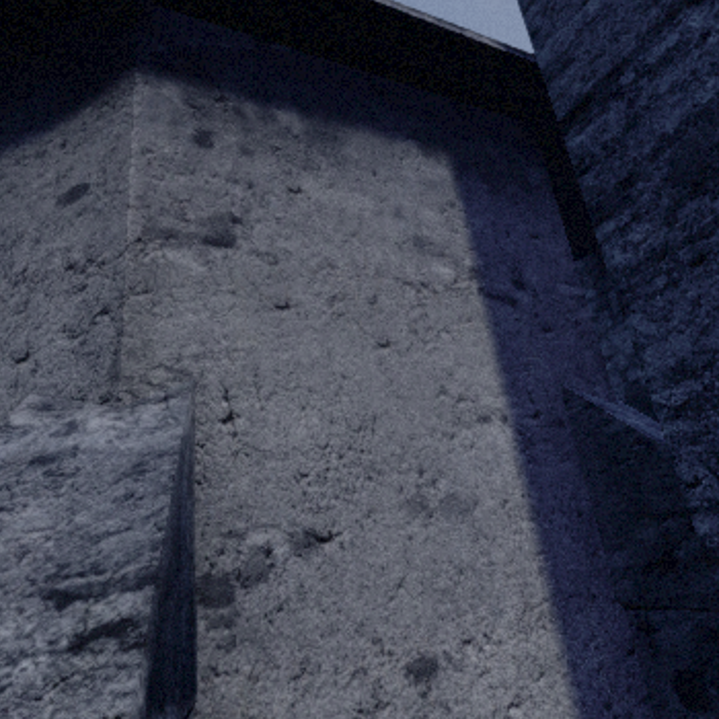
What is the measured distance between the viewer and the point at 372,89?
13.7 feet

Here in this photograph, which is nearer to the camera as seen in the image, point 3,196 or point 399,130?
point 3,196

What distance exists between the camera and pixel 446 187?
13.7 ft

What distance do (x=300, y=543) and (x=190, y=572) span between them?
518 millimetres

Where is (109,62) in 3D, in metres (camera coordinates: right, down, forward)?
(-1.33, -1.60, 3.47)

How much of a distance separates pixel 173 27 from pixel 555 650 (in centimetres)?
382

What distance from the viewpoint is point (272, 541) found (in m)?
2.90

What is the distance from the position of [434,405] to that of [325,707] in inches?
54.8

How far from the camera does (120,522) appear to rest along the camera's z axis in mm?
2157

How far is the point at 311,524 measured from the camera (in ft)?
9.84

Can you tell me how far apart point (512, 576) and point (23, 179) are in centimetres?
316

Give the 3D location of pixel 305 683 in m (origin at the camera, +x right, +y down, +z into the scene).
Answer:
(-0.18, 1.20, 2.79)

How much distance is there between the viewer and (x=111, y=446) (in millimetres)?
2545

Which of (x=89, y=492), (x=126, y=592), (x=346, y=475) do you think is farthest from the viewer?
(x=346, y=475)

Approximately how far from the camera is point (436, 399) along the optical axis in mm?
3536

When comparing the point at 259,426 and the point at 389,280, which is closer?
the point at 259,426

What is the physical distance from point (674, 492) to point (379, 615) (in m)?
1.68

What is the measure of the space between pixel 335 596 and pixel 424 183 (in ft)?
7.98

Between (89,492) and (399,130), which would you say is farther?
(399,130)

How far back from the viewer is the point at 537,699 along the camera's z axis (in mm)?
3214

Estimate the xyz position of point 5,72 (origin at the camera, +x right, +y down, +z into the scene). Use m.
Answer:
(-2.02, -1.66, 3.79)

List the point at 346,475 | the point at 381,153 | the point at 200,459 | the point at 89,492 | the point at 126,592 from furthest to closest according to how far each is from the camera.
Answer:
the point at 381,153, the point at 346,475, the point at 200,459, the point at 89,492, the point at 126,592

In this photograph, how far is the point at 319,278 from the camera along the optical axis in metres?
3.46
